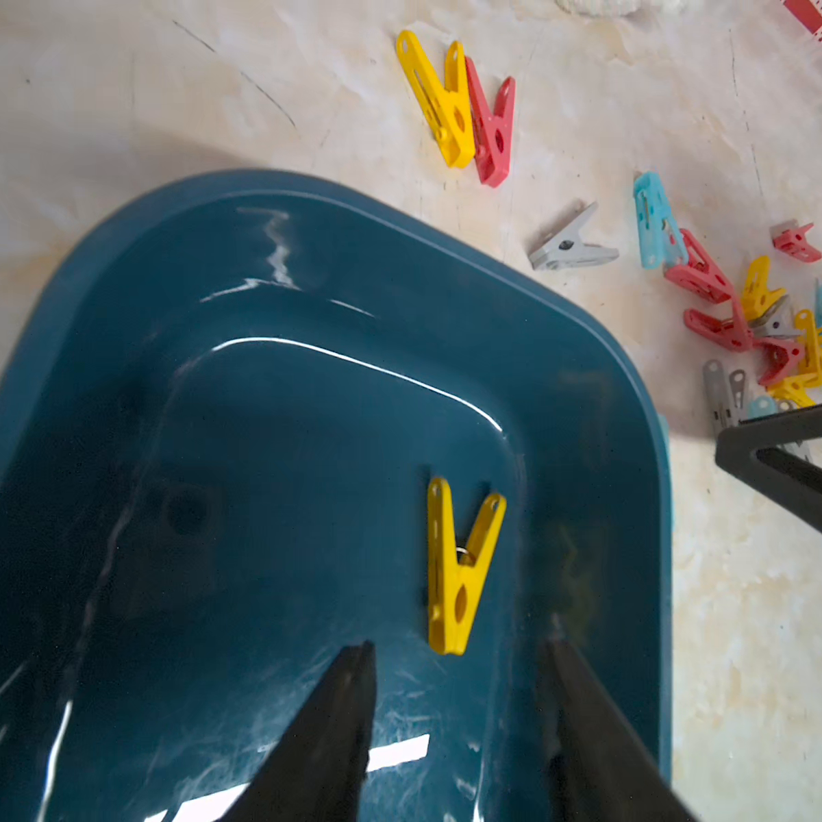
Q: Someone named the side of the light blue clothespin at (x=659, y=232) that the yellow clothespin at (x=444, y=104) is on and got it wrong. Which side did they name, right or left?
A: right
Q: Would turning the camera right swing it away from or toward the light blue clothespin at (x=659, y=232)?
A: toward
